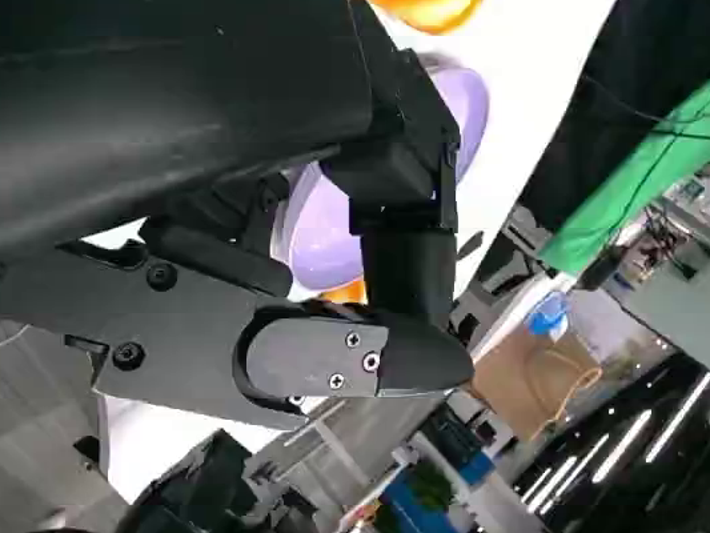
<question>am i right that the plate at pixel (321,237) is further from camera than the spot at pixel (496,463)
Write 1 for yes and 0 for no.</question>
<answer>0</answer>
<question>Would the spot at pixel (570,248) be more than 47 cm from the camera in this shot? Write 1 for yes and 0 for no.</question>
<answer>1</answer>
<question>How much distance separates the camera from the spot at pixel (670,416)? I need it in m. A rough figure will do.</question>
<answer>5.01</answer>
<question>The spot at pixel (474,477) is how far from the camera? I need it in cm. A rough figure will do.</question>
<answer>582</answer>
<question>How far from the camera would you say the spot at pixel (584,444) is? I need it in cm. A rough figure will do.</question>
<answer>570</answer>
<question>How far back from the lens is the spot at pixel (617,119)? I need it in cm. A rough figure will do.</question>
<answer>74</answer>
